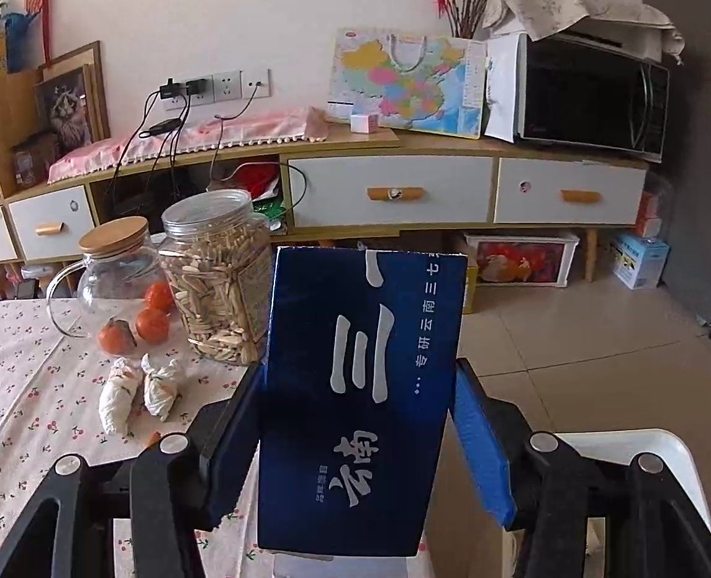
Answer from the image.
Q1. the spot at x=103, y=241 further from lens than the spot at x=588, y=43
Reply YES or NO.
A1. NO

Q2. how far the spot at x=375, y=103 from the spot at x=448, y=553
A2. Around 1.012 m

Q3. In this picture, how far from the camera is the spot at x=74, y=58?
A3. Around 0.831 m

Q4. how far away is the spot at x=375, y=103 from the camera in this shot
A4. Around 0.936 m

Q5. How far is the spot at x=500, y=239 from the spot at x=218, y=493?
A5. Around 1.012 m

